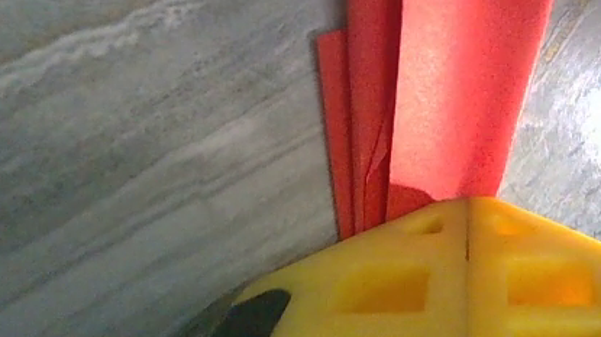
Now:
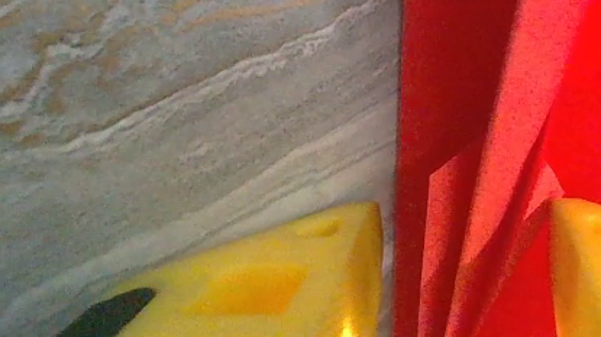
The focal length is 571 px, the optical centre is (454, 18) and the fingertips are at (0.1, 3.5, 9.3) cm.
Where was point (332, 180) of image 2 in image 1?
[228, 192]
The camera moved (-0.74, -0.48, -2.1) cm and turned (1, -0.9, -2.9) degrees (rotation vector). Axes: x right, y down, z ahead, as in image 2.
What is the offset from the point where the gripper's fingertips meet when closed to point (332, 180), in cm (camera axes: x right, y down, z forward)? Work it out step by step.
Same point in image 1: (228, 192)
Lens distortion: small
Corrected for the turn = (228, 192) rotated by (-1, 0.9, 2.9) degrees = (228, 190)
Shift in x = 228 - 332 = -104 px
Pixels from centre = 228 - 454 = -226 px
Depth = (focal length * move right - pixels from centre * move ahead) / shift = (571 * (-0.74) - (-226) * (-2.1)) / (-104) = (-422.54 - 474.6) / (-104) = -897.14 / (-104) = 8.6 cm
Right of the camera = (x - centre x) * depth / focal length = (332 - 454) * 8.6 / 571 = -1.8 cm
Down from the camera = (y - centre y) * depth / focal length = (180 - 18) * 8.6 / 571 = 2.4 cm
From the fingertips = (right, down, depth) - fingertips = (-1.8, 2.4, 8.6) - (0.1, 3.5, 9.3) = (-1.9, -1.1, -0.7) cm
Between the fingers? maybe
